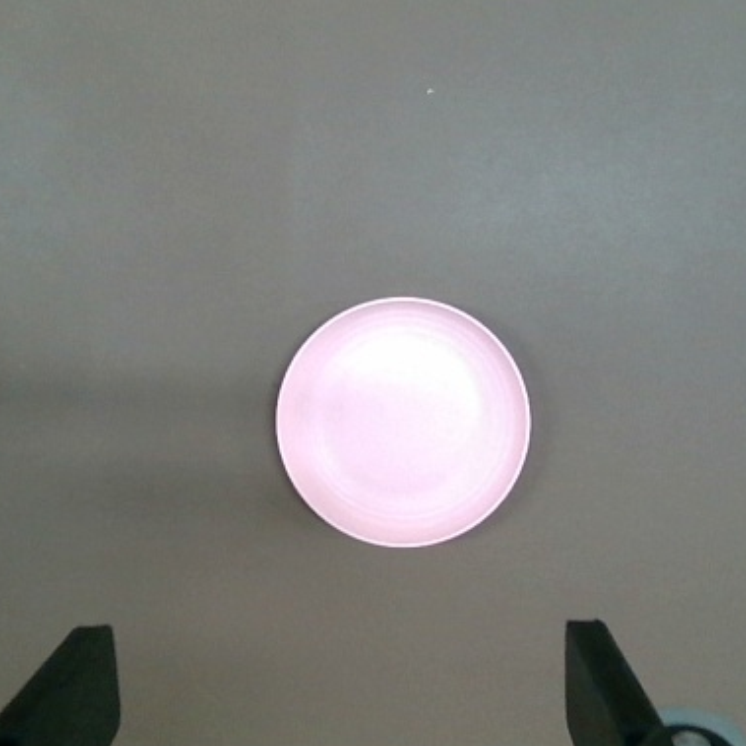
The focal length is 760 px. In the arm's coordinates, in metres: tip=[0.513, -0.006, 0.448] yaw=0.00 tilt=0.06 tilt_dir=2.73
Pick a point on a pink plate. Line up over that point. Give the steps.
Pink plate: at (404, 420)
Where the gripper would land: (405, 386)
Error right in the picture ≈ -0.001 m
Error up in the picture ≈ -0.027 m
Picture right, in the arm's axes = (cos(yaw), sin(yaw)) = (cos(0.00), sin(0.00)) = (1.000, 0.000)
Picture up, in the arm's axes = (-sin(yaw), cos(yaw)) = (0.000, 1.000)
Move = error right × picture right + error up × picture up = -0.001 × (1.000, 0.000) + (-0.027) × (0.000, 1.000) = (-0.001, -0.027) m
Goal = tip + move = (0.513, -0.006) + (-0.001, -0.027) = (0.512, -0.033) m
Distance to move = √((-0.001)² + (-0.027)²) = 0.027 m
Lined up to begin with (within 0.02 m)? 0.027 ≥ 0.02, so no
